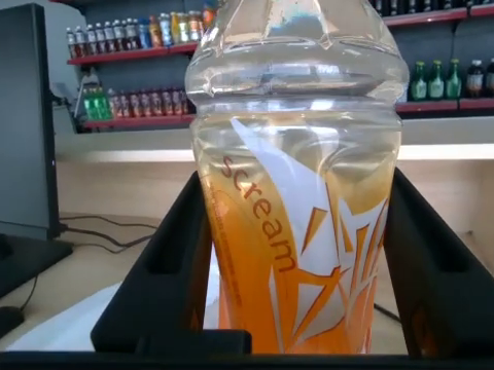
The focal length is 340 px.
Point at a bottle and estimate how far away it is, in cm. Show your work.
Position in the image: (474, 71)
Edges: (473, 98), (476, 60)
Span in the image = √((476 - 473)² + (98 - 60)²) = 38 px
Physical span ≈ 18.2 cm
Depth = focal length × physical span / span in the image = 340 × 18.2 / 38 = 162.8 cm
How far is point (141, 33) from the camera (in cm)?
185.8
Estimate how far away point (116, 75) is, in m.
2.148
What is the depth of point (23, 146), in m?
0.388
